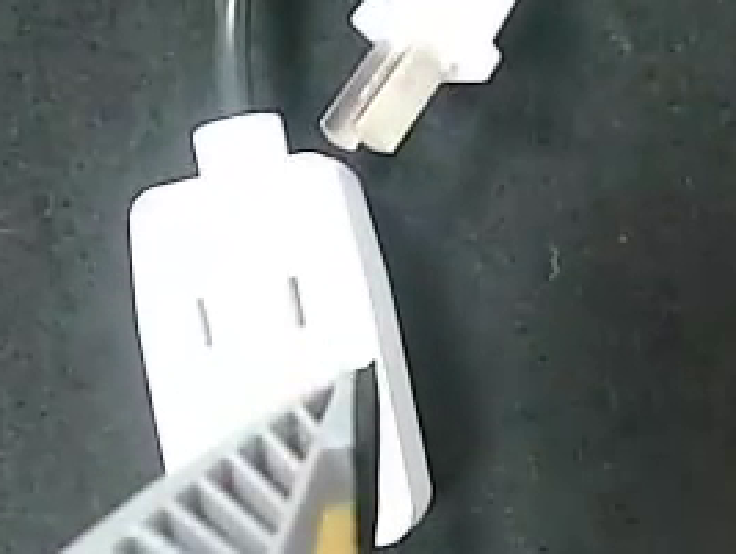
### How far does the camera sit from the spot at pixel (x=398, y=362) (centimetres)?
16 centimetres.

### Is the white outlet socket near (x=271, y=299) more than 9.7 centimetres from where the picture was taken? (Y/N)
Y.

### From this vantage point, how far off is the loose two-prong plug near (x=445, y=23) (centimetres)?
16 centimetres.

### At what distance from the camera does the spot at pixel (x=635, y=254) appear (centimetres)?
17 centimetres.

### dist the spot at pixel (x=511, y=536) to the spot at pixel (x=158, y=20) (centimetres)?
9 centimetres.

